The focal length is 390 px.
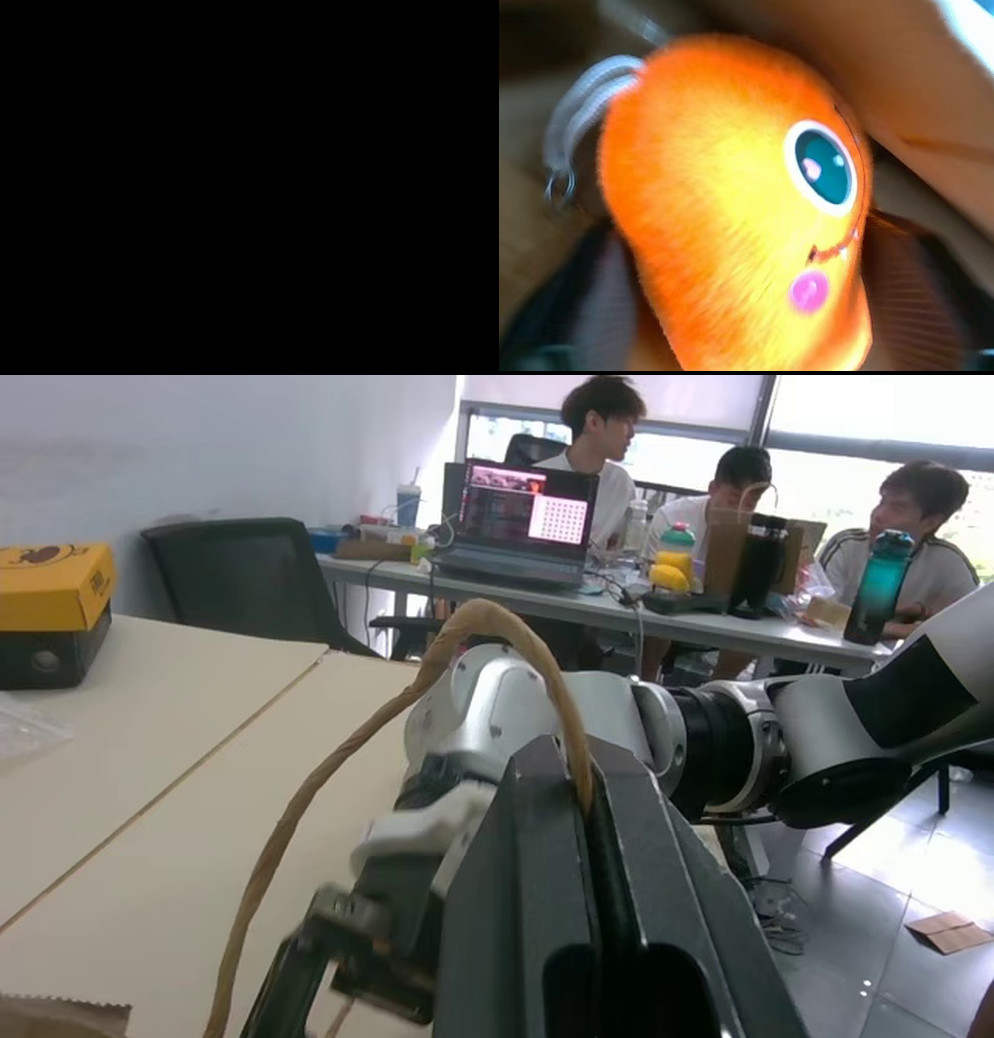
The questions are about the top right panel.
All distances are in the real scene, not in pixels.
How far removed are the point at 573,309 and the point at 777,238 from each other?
3.9 centimetres

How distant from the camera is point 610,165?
7.6 centimetres

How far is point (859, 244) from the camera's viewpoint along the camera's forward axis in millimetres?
90

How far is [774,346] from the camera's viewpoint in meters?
0.081

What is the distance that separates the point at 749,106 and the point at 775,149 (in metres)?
0.011

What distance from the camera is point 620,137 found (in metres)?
0.075

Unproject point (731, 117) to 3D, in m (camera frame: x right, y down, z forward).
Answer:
(-0.003, -0.014, 0.081)

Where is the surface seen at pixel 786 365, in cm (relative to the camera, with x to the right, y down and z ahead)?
(0.8, 3.8, 8.3)

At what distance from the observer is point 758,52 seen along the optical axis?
0.289 ft

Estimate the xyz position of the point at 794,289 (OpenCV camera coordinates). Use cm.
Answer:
(1.0, 2.1, 8.1)

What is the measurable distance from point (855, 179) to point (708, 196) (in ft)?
0.111

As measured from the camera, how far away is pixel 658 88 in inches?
3.05

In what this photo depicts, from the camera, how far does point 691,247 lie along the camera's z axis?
0.246 ft

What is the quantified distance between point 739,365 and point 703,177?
0.039 metres

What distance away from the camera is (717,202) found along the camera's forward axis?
74 mm

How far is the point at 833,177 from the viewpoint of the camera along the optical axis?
0.279 feet

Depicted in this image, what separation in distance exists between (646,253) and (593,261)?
0.011 metres

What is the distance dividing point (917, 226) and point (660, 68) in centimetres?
6.4
